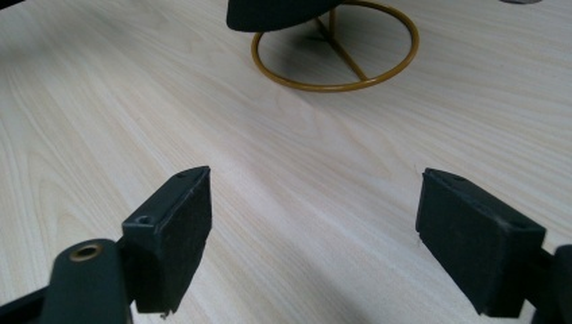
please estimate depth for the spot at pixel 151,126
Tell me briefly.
Depth: 0.24 m.
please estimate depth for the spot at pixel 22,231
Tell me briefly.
Depth: 0.19 m.
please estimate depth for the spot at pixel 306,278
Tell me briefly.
Depth: 0.15 m.
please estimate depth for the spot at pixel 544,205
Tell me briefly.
Depth: 0.16 m.
